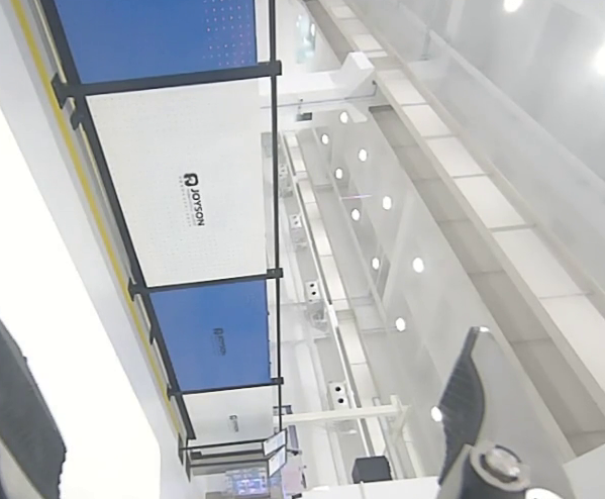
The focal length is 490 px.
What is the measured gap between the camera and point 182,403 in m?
3.652

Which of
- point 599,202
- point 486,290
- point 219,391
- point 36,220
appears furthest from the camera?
point 486,290

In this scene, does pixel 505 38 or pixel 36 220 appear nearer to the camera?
pixel 36 220

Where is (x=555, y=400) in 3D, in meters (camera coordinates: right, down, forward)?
(3.215, 1.986, 6.140)

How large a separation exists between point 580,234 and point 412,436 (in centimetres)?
349.3

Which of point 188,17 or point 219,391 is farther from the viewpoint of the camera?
point 219,391

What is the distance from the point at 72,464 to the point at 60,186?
1.969 metres

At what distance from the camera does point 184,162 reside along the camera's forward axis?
8.184 ft

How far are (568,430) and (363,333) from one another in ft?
10.888

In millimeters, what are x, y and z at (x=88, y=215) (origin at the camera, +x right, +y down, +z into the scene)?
(-1224, -190, 2465)

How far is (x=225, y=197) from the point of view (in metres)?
2.660

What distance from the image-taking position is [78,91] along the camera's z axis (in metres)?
2.199

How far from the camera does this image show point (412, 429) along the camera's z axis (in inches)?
267.18

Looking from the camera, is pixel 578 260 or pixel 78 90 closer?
pixel 78 90

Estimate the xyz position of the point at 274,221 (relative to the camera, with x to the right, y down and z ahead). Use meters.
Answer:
(-0.190, -0.163, 2.899)

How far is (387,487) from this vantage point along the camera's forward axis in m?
4.781

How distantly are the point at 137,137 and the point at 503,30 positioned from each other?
661.9 cm

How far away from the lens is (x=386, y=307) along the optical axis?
327.43 inches

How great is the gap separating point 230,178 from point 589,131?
5330mm

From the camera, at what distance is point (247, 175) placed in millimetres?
2602

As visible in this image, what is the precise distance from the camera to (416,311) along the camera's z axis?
7772 mm

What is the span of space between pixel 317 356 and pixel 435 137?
402.0 centimetres

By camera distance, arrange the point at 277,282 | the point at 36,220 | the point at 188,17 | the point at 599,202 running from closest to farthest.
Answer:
1. the point at 36,220
2. the point at 188,17
3. the point at 277,282
4. the point at 599,202
